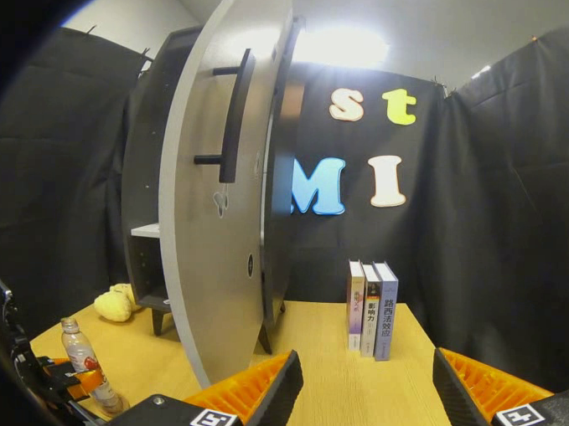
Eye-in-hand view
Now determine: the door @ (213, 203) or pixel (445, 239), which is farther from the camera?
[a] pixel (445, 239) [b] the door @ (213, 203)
a
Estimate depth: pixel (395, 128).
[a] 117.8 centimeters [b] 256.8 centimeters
a
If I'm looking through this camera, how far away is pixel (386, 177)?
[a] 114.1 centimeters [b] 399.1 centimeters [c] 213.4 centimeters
a
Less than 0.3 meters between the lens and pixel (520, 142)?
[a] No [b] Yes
a
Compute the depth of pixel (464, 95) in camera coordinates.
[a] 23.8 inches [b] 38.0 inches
b
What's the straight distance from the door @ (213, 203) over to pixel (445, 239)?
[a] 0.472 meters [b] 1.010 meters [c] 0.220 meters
b
